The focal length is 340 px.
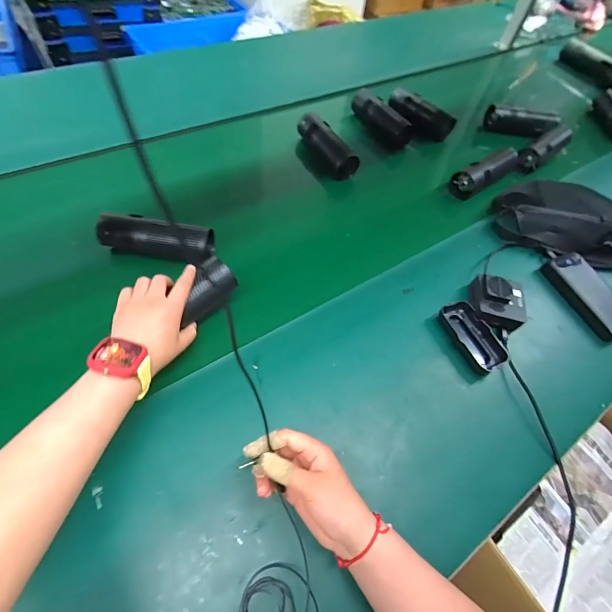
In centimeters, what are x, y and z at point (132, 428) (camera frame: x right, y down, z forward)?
(-20.0, 14.2, 39.7)

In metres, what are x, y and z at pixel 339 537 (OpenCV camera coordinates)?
(0.030, 0.208, 0.309)

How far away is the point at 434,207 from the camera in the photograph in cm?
73.1

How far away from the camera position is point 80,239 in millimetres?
735

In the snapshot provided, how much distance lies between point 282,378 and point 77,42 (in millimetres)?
1712

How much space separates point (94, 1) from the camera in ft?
4.284

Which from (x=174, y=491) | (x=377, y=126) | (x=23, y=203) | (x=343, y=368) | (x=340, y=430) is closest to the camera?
(x=174, y=491)

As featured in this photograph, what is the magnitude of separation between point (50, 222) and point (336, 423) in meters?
0.692

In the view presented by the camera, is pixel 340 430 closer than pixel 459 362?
Yes

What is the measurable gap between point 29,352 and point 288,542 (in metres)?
0.670

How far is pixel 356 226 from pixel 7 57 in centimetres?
176.9

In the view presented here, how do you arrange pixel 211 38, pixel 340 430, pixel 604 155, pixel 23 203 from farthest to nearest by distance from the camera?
pixel 211 38 > pixel 604 155 > pixel 23 203 > pixel 340 430

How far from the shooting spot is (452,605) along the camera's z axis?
0.993 feet

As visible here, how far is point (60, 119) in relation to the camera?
734 millimetres

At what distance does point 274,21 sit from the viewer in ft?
5.132

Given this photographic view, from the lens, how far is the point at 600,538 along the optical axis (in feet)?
1.895

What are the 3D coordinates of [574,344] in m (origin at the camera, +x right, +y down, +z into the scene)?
(0.448, 0.065, 0.572)

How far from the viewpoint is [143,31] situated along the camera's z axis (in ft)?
4.725

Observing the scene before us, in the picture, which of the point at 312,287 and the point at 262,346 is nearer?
the point at 262,346

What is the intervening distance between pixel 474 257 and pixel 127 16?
5.458ft

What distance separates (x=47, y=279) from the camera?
716mm

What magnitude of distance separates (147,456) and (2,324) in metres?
0.527

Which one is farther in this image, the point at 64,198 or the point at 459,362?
the point at 64,198
